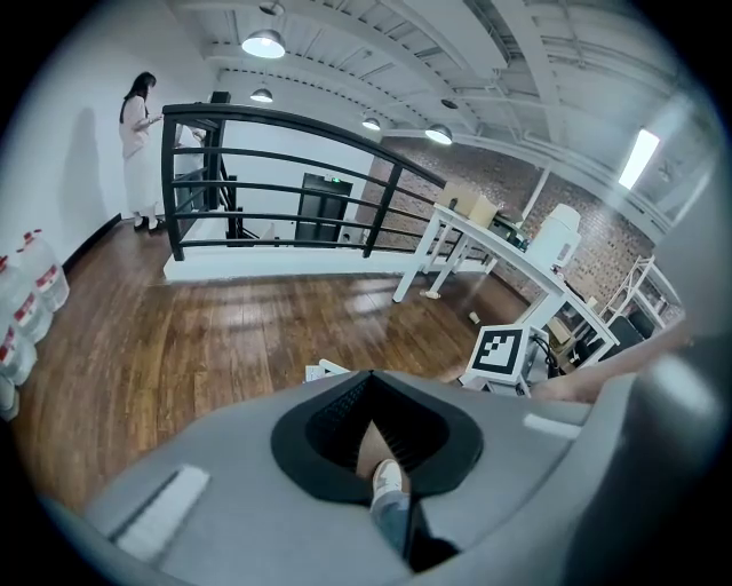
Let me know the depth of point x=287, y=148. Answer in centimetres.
About 383.6 cm.
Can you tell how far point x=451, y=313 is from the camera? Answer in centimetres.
About 149.0 cm.
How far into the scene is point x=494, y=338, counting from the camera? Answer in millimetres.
About 168 mm.
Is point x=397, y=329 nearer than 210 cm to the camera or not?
Yes.
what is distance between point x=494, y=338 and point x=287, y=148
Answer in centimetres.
About 592.4 cm.
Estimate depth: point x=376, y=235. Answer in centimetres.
About 144.0 cm.
